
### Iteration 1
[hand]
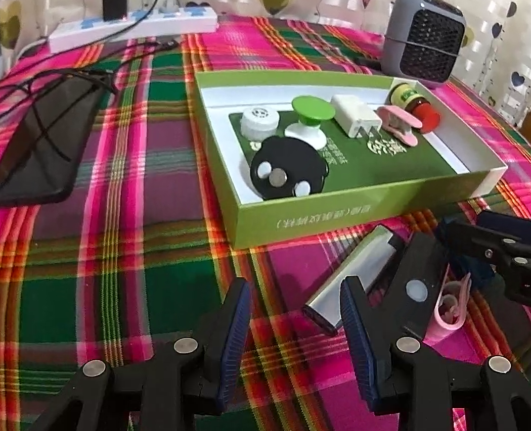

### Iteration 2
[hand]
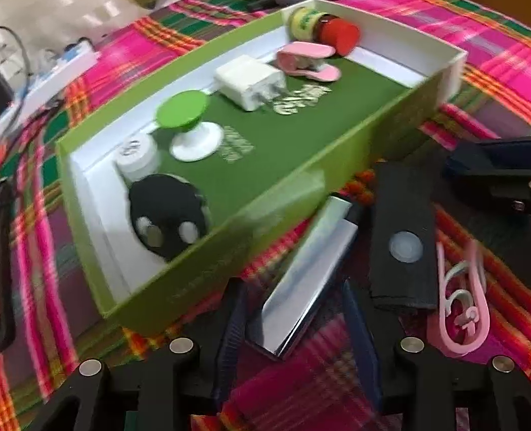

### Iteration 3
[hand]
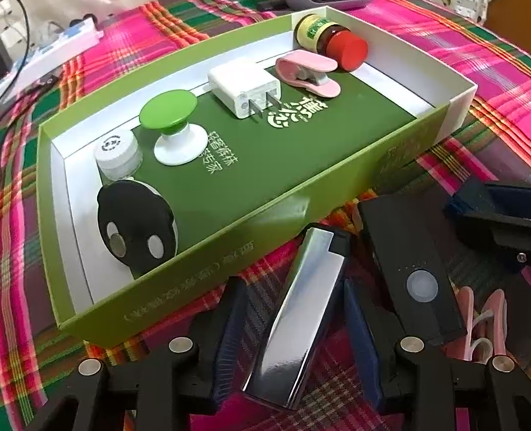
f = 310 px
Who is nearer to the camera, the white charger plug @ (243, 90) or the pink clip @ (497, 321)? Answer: The pink clip
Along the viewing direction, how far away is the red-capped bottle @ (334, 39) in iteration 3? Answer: 192 millimeters
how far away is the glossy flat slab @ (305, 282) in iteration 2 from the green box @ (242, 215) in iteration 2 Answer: 36 millimeters
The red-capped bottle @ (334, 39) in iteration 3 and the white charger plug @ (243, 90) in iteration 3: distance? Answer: 83 millimeters
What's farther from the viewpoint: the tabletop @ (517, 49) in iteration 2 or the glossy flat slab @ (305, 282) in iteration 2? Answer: The tabletop
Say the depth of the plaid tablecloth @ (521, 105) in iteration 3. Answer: 183 millimeters
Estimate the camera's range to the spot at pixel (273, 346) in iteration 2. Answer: 110 millimeters
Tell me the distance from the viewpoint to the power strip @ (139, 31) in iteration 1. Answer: 354 millimeters
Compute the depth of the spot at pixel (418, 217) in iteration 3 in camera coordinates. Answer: 116 millimeters
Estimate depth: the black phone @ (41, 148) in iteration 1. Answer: 185 millimeters
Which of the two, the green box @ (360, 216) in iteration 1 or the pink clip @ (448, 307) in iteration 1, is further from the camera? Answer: The green box
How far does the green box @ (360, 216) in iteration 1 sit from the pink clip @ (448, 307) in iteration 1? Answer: 75 millimeters
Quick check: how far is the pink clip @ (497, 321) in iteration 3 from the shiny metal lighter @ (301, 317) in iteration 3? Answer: 79 millimeters
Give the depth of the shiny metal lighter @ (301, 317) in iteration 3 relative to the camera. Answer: 111 millimeters
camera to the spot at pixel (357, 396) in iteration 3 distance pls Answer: 100 millimeters
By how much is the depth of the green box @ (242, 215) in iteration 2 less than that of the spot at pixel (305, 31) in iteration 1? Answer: 347 millimeters
